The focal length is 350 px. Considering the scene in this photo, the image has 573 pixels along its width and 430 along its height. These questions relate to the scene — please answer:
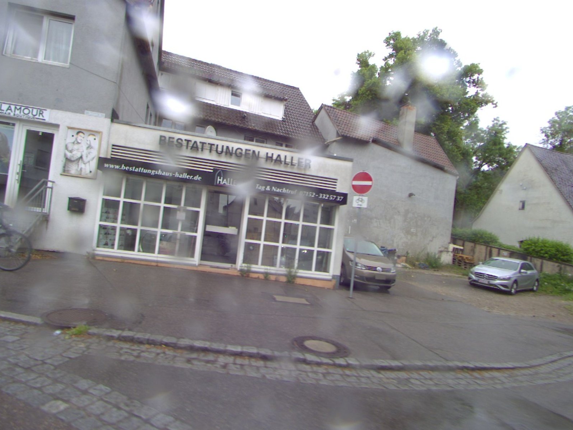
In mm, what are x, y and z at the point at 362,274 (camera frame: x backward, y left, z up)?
(-11255, -2402, -1819)

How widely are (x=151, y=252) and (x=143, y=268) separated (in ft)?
3.69

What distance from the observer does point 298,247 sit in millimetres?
10142

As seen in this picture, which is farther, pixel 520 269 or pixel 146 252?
pixel 520 269

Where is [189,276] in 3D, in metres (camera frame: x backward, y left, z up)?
(-8.97, 2.51, -1.53)

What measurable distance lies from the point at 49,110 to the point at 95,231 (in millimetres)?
3378

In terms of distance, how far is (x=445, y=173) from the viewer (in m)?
24.1

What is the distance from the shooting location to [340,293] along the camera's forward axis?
985 cm

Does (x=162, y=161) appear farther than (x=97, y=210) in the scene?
Yes

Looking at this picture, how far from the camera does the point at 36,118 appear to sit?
30.2 ft

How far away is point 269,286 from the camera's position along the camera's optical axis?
970 centimetres

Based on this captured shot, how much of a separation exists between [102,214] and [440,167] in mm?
21174

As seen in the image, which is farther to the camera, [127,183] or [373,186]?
[127,183]

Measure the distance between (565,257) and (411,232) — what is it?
7.80 meters

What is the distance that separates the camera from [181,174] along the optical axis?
30.5 ft

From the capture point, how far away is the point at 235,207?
49.2 ft

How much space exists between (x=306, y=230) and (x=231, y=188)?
2734 mm

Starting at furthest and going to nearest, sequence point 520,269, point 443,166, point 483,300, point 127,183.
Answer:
point 443,166, point 520,269, point 483,300, point 127,183

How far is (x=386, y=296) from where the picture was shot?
427 inches

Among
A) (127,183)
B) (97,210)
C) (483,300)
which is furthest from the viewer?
(483,300)

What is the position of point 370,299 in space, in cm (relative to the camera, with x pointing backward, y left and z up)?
(-965, -226, -221)

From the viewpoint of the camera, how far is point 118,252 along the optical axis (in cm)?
916

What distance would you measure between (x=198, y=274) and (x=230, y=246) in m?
5.71
